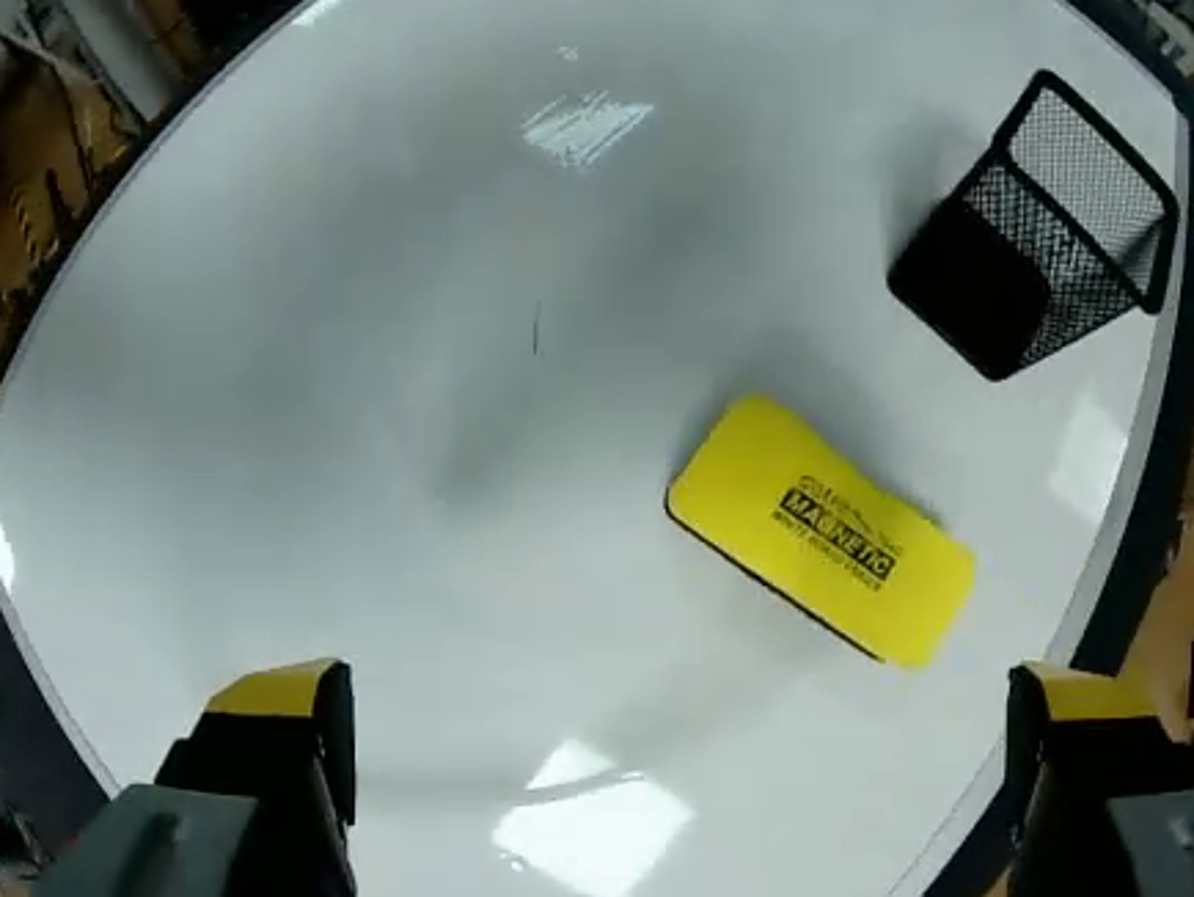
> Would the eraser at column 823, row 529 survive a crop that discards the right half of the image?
No.
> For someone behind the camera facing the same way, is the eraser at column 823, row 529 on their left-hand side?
No.
